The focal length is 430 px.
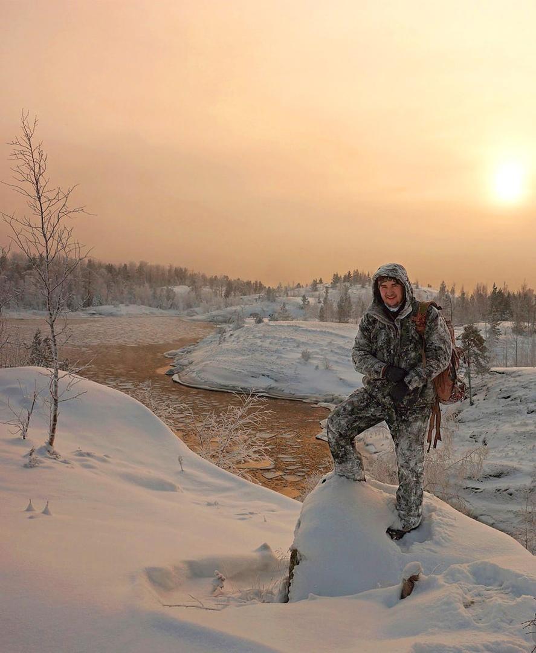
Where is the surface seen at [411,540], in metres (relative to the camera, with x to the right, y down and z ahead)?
(1.09, 1.64, 3.28)

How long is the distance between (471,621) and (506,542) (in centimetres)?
131

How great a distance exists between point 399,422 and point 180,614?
2160 millimetres

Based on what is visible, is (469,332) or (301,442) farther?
(469,332)

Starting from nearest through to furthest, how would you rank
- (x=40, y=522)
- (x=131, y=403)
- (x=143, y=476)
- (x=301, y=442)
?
(x=40, y=522) < (x=143, y=476) < (x=131, y=403) < (x=301, y=442)

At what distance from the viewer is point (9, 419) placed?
7.11m

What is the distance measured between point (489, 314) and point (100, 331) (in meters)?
41.8

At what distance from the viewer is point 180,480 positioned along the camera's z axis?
21.9ft

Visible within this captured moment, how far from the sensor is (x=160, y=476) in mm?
6199

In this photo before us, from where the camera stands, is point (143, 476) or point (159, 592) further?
point (143, 476)

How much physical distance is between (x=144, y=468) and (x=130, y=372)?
66.6 feet

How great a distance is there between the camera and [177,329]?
5769 centimetres

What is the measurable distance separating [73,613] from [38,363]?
740 inches

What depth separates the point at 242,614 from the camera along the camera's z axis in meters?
2.44

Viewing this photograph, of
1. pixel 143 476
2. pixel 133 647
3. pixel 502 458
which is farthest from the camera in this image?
pixel 502 458

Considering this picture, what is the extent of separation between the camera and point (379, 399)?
359cm

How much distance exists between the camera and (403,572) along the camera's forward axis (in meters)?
2.70

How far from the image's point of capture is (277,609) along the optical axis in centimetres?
256

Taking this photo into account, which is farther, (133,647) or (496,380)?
(496,380)

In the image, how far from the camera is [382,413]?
366 cm

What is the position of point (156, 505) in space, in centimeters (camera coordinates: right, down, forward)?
(-127, 204, 490)

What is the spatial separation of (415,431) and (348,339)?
95.4 ft

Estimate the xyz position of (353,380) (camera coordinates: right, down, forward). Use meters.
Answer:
(4.85, 3.06, 24.23)
